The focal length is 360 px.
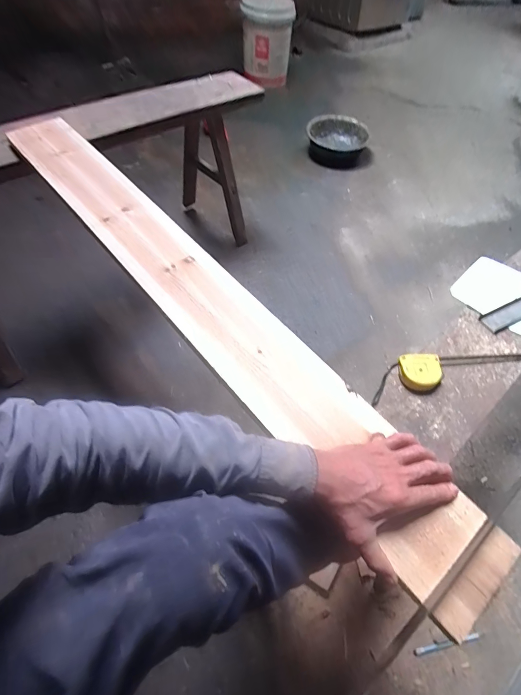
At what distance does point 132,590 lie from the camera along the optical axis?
0.25m

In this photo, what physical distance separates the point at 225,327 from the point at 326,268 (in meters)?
0.95

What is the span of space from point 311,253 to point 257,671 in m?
1.30

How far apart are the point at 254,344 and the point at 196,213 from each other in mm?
1244

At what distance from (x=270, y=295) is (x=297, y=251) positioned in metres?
0.26

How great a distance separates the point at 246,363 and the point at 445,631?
1.228ft

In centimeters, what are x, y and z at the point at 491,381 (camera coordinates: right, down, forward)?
(35.4, 5.3, 52.8)

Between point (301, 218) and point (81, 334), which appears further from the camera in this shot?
point (301, 218)

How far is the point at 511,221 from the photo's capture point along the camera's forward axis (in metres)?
1.60

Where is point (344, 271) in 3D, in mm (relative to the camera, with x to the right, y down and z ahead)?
(329, -290, 1406)

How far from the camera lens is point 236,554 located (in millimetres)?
276

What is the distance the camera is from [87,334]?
1.21 m

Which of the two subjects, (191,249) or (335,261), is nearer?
(191,249)

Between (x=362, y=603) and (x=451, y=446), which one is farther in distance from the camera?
(x=362, y=603)

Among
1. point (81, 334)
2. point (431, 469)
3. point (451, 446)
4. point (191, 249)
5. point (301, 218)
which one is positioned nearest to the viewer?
point (431, 469)

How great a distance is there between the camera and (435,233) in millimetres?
1504

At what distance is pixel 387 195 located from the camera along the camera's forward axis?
1.78 meters

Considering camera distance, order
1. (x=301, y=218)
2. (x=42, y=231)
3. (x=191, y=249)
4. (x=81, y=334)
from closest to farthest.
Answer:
(x=191, y=249) → (x=81, y=334) → (x=42, y=231) → (x=301, y=218)

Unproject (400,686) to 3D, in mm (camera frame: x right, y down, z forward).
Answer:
(277, 668, 639)

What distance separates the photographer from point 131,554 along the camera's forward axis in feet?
0.87

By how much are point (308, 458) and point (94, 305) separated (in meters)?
1.12

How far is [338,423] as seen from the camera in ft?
1.52

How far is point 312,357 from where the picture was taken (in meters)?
0.52
